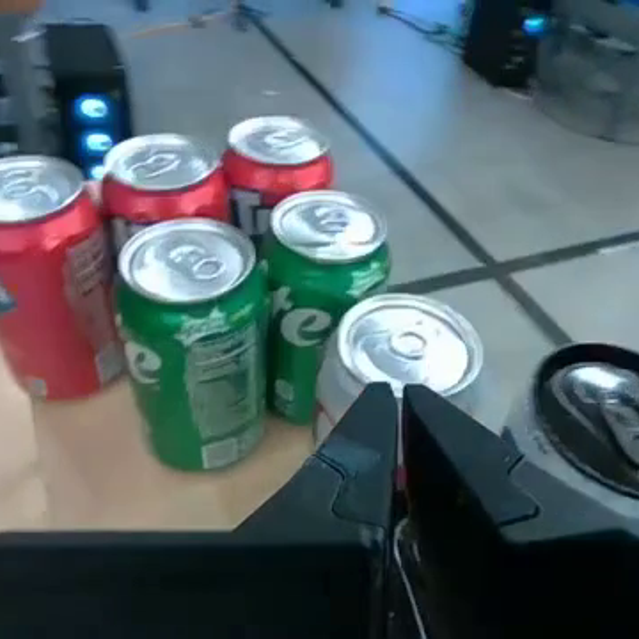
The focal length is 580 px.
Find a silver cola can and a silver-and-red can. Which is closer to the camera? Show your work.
Silver cola can: at (609, 423), depth: about 15.8 cm
Silver-and-red can: at (29, 236), depth: about 25.1 cm
Depths: 15.8 < 25.1
Closer to the camera: silver cola can
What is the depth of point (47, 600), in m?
0.04
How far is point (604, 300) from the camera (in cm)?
201.9
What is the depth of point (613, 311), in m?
1.98
